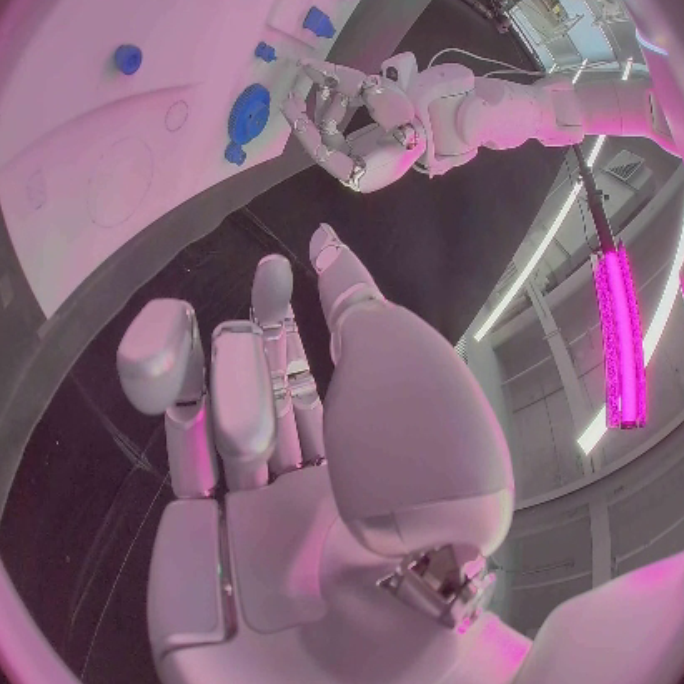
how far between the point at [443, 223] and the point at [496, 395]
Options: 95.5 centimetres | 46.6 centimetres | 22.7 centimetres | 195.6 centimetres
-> 195.6 centimetres
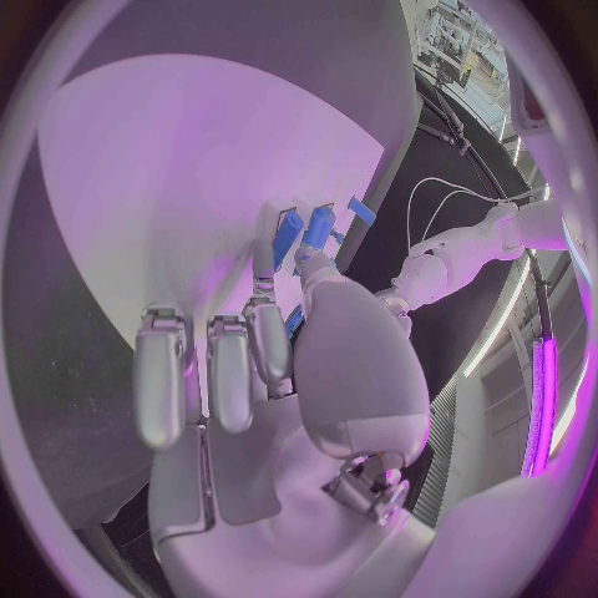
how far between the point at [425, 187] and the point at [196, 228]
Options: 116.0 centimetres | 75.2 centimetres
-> 75.2 centimetres
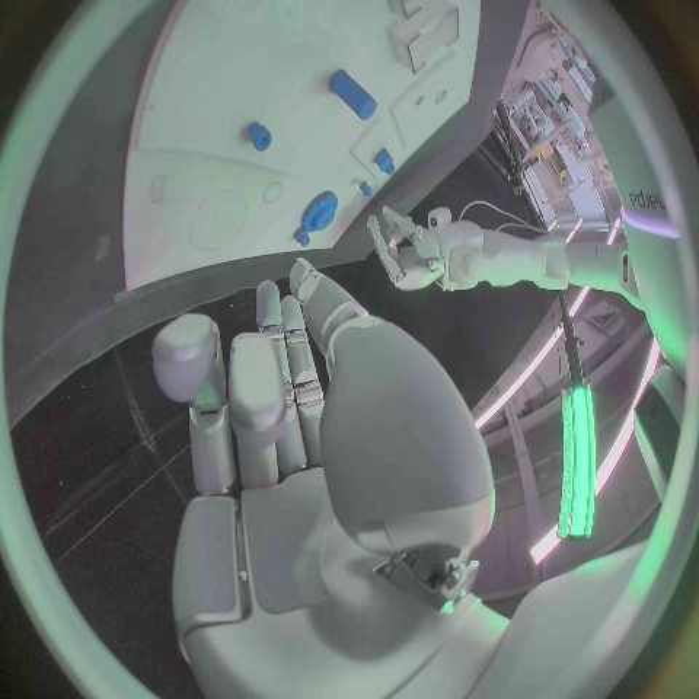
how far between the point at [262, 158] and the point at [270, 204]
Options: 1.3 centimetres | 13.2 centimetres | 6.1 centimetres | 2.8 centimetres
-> 6.1 centimetres
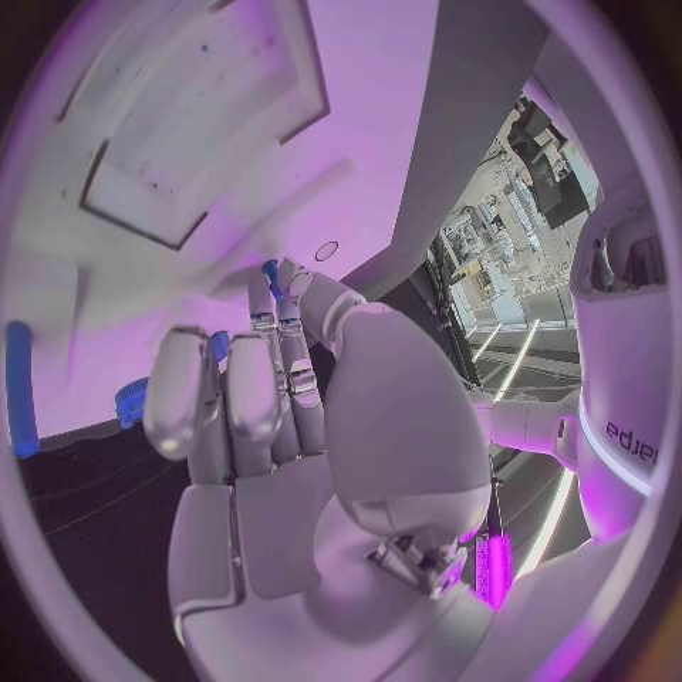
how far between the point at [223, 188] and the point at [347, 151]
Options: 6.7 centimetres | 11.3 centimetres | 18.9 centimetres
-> 6.7 centimetres
